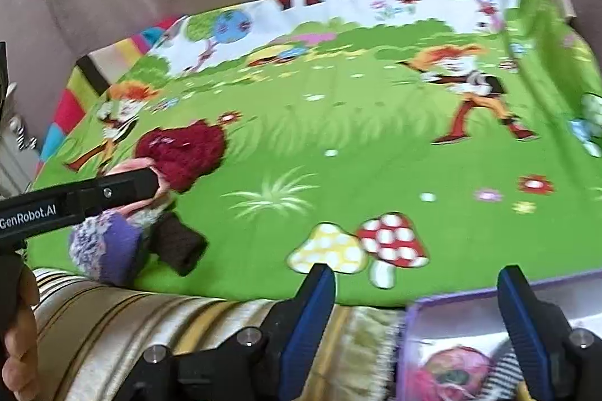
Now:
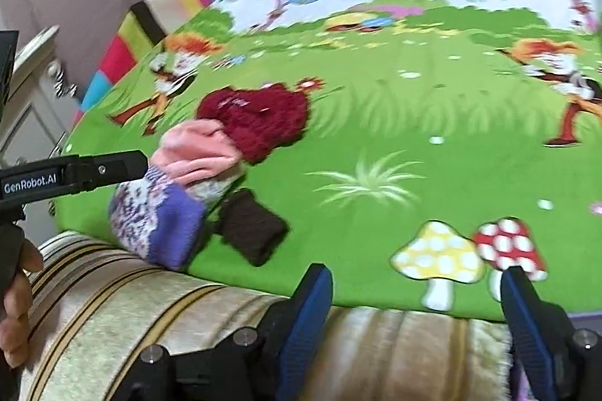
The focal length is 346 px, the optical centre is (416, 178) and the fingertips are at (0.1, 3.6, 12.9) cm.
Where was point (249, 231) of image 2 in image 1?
[173, 247]
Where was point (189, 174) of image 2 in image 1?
[128, 205]
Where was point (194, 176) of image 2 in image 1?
[132, 206]
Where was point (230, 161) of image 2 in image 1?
[160, 191]
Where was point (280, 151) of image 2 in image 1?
[202, 179]
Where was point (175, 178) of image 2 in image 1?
[117, 209]
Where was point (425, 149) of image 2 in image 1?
[321, 161]
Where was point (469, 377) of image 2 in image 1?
[339, 352]
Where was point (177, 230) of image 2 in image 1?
[120, 252]
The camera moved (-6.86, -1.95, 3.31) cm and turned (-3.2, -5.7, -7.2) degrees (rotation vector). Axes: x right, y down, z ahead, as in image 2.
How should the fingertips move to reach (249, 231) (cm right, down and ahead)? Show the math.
Same point in image 1: (173, 247)
Lens distortion: too large to triangulate
Estimated depth ≈ 23.7 cm
Right of the camera ≈ -12.6 cm
Down from the camera ≈ 4.0 cm
Offset = (right, down, depth) − fingertips = (-12.6, 4.0, 23.7) − (0.1, 3.6, 12.9) = (-12.7, 0.4, 10.8) cm
Would closing now pinch that exact spot? no
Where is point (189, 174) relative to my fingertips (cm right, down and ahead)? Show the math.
Same point in image 1: (128, 205)
Lens distortion: too large to triangulate
Estimated depth ≈ 25.6 cm
Right of the camera ≈ -19.9 cm
Down from the camera ≈ -0.4 cm
Offset = (right, down, depth) − fingertips = (-19.9, -0.4, 25.6) − (0.1, 3.6, 12.9) = (-20.0, -4.0, 12.7) cm
Would closing now pinch that exact spot? no
